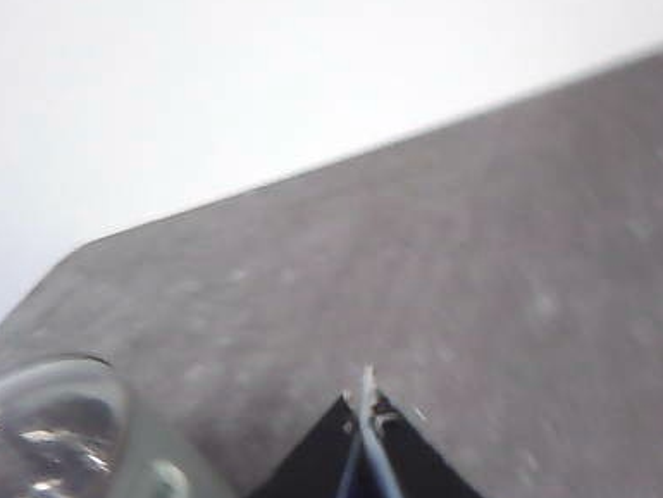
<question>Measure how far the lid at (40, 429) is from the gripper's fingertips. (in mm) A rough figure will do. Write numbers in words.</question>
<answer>three hundred ninety-eight millimetres</answer>
